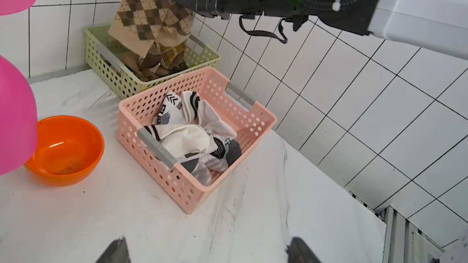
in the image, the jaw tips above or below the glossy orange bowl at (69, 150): below
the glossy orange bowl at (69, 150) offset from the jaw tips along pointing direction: 29.2 centimetres
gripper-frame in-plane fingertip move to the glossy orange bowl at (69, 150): left: 20.6 centimetres; down: 18.4 centimetres
